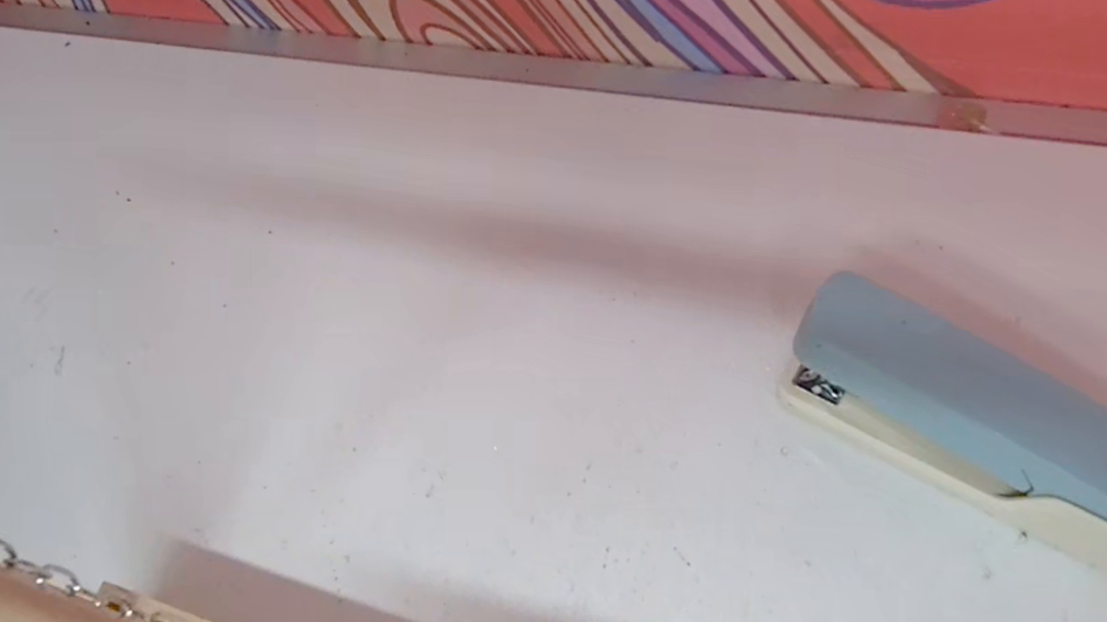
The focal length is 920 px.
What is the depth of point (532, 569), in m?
0.406
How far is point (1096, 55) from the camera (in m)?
0.453
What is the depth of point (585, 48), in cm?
54.3
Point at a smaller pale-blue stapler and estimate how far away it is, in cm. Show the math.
Position in the image: (929, 396)
Edges: (947, 491), (1017, 359)
Apparent span = √((1017 - 947)² + (491 - 359)²) = 149 px
Actual span ≈ 6.1 cm
Depth = focal length × actual span / apparent span = 920 × 6.1 / 149 = 37.7 cm
